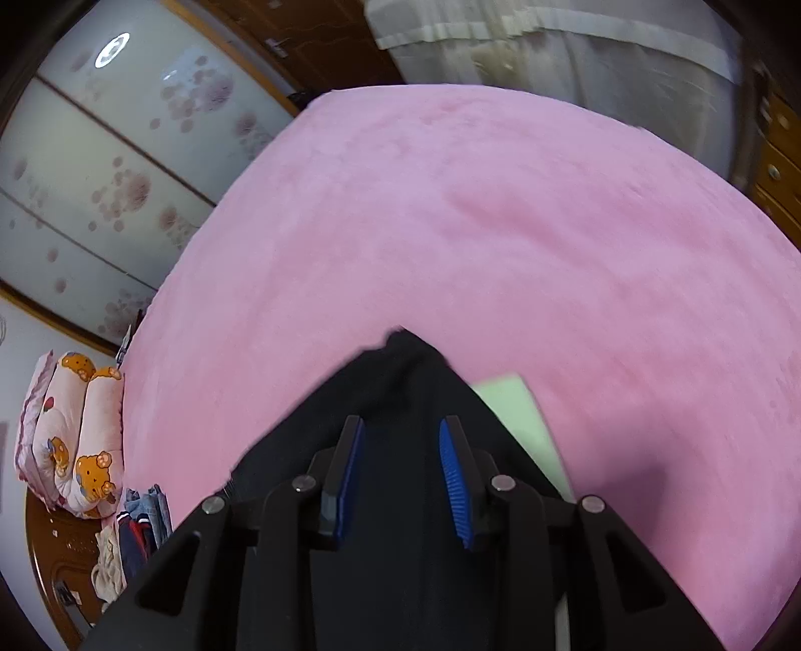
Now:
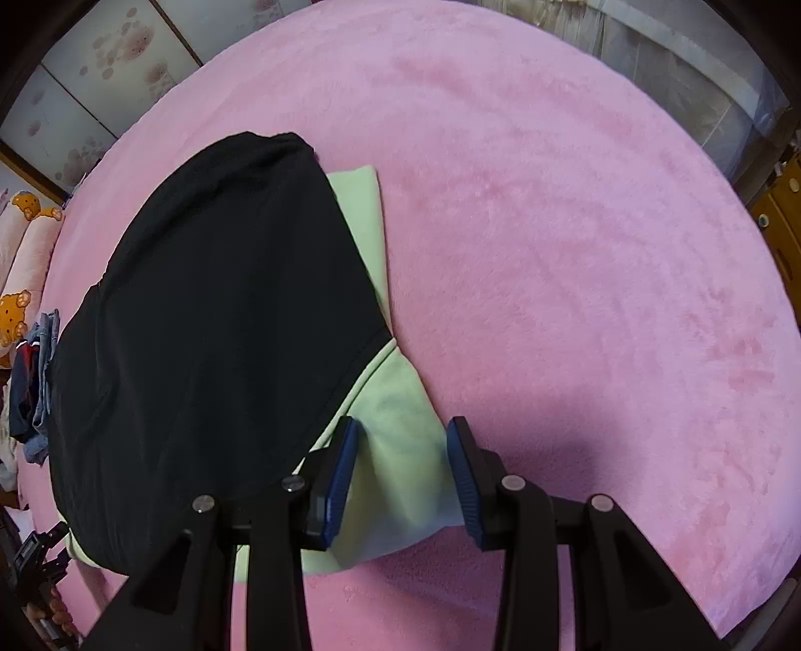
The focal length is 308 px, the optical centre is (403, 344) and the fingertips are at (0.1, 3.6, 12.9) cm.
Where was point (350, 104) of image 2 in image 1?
[440, 275]
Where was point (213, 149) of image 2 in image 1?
[337, 380]
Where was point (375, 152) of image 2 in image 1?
[510, 351]
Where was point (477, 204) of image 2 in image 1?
[622, 397]
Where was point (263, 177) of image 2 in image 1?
[402, 396]
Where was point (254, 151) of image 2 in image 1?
[384, 374]
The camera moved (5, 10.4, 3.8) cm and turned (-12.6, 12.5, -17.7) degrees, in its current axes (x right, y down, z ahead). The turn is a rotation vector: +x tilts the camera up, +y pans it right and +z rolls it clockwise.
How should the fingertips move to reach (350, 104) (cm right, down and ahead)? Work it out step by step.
Match in image 1: (440, 275)
Lens distortion: too large to triangulate
Depth by eye ≈ 20.5 cm
Right of the camera ≈ -4.6 cm
Down from the camera ≈ -20.9 cm
Offset = (right, down, depth) - fingertips = (-4.6, -20.9, 20.5) - (0.1, 3.6, 12.9) = (-4.7, -24.5, 7.6) cm
Between the fingers? no
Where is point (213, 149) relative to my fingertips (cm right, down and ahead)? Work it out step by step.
Match in image 1: (337, 380)
Lens distortion: too large to triangulate
Depth by eye ≈ 17.7 cm
Right of the camera ≈ -15.6 cm
Down from the camera ≈ -16.0 cm
Offset = (right, down, depth) - fingertips = (-15.6, -16.0, 17.7) - (0.1, 3.6, 12.9) = (-15.7, -19.6, 4.8) cm
Between the fingers? no
